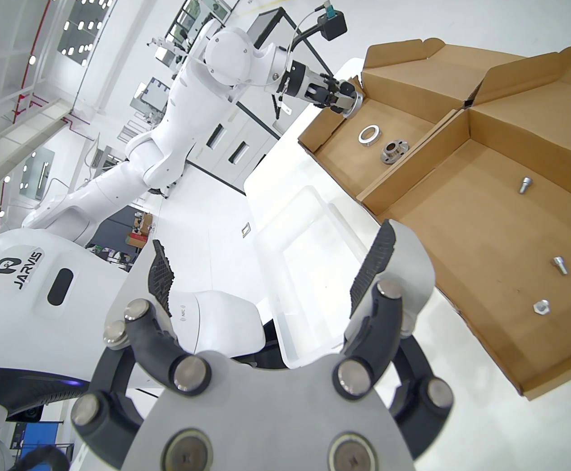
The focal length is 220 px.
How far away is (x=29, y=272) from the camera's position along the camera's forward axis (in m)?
0.29

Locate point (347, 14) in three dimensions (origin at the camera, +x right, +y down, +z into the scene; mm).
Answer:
(700, -2509, 2249)

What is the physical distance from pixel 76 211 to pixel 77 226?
0.03 metres

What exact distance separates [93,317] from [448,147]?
667 mm

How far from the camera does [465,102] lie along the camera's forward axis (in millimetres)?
327

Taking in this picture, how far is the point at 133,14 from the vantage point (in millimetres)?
3763

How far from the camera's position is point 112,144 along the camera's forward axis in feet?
16.59

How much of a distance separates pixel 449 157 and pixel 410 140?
92 mm

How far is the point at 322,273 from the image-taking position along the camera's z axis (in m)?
0.48

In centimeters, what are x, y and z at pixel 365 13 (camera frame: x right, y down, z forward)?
(81.1, -225.1, 200.5)

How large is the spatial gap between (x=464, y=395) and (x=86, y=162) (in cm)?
700.2

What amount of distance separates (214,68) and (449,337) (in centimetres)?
53.3

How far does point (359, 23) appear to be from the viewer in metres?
2.02

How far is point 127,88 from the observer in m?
4.55

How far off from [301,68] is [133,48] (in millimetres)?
6346

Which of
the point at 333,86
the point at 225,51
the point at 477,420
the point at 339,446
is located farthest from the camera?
the point at 333,86

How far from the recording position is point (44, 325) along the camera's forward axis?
10.83 inches

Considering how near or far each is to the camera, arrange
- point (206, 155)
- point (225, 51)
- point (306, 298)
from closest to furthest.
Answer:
point (225, 51)
point (306, 298)
point (206, 155)

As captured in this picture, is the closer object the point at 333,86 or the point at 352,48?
the point at 333,86

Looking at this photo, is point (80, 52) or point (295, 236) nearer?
point (295, 236)

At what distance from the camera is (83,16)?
353.9cm

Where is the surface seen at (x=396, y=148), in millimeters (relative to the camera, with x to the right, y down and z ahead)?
(221, -175, 437)

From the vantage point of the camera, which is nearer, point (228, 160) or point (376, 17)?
point (228, 160)
